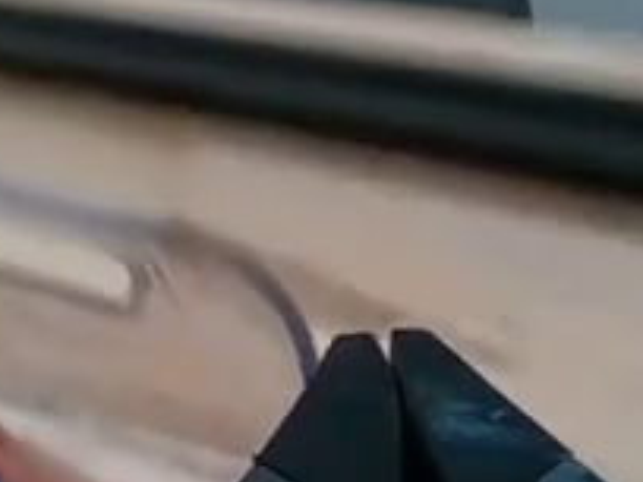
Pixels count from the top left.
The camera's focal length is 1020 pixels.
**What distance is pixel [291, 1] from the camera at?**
roughly 29.2cm

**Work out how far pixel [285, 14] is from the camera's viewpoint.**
roughly 28.5cm

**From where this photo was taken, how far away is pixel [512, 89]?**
roughly 25.5cm

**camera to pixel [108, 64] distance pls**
roughly 29.7cm

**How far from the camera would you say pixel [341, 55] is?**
roughly 27.3cm

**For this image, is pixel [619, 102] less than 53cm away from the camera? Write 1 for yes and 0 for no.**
1

